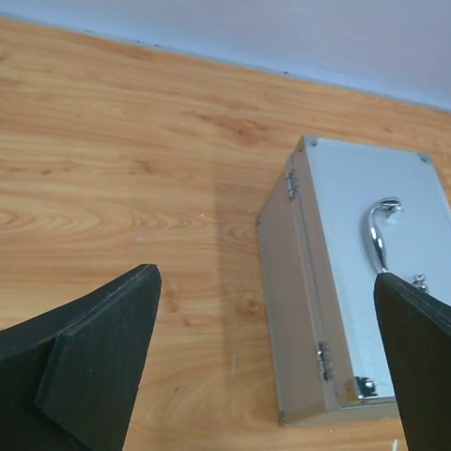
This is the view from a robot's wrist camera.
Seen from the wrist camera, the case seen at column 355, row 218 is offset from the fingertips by 8 cm to the right.
